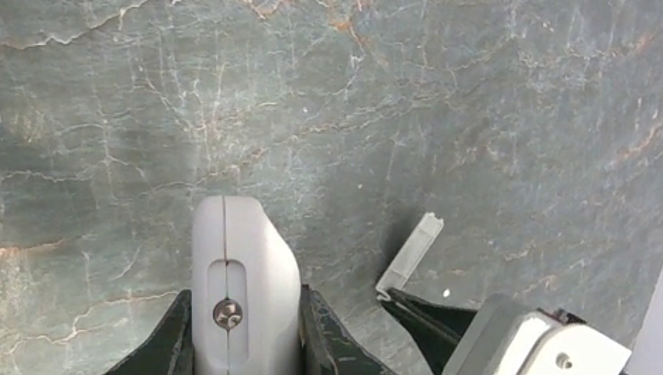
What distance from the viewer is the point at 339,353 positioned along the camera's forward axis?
102 mm

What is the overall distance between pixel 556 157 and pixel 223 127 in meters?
0.321

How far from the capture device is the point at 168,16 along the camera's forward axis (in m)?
0.235

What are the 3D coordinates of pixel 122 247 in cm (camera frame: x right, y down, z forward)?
(-8.7, 2.5, 24.3)

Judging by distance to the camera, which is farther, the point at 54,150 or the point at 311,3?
the point at 311,3

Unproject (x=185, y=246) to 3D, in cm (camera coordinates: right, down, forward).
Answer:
(-6.6, 2.6, 26.7)

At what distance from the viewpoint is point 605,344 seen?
213mm

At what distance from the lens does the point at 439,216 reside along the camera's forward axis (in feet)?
1.325

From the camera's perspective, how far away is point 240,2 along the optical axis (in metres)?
0.257

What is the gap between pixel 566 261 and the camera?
565mm

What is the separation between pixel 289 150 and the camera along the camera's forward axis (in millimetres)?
297

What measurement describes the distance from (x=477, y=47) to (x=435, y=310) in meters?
0.163

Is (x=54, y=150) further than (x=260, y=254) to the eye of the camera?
Yes

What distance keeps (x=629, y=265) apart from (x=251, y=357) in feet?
2.212

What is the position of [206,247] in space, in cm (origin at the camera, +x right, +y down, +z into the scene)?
(-2.3, 1.1, 10.9)

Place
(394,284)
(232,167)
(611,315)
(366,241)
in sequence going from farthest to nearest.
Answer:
(611,315) → (394,284) → (366,241) → (232,167)

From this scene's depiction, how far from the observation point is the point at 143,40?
229mm

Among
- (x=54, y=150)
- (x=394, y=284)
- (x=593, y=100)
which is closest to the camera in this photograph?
(x=54, y=150)

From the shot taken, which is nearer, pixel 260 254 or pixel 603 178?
pixel 260 254

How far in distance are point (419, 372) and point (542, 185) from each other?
176mm

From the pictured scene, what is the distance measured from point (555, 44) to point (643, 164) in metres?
0.252

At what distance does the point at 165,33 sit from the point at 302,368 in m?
0.163

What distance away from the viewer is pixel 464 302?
0.457 m
